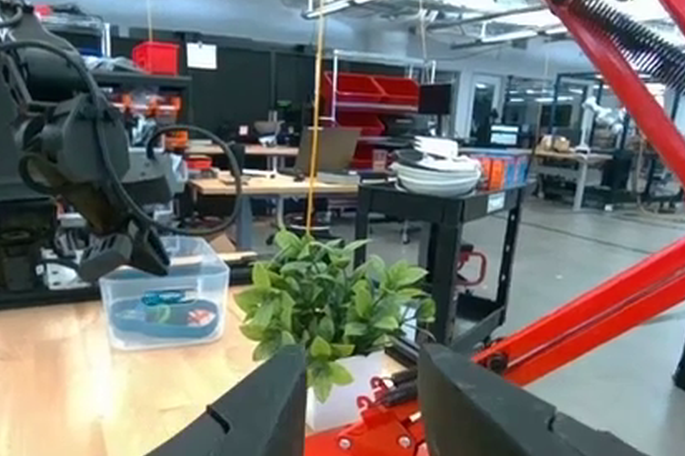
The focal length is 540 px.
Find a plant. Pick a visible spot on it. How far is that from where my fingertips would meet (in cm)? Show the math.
Where the fingertips would meet: pixel (361, 365), depth: about 10.9 cm
Plant: pixel (322, 304), depth: about 40.6 cm
Ahead = object depth - fingertip depth = 40.6 - 10.9 = 29.7 cm
Right of the fingertips: about 0.0 cm
Down from the fingertips: about 0.5 cm
Distance = sqrt(ahead^2 + right^2 + down^2) = sqrt(29.7^2 + 0.0^2 + 0.5^2) = 29.7 cm
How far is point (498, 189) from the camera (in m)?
2.139
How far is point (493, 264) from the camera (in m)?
2.859
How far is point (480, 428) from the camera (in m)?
0.076
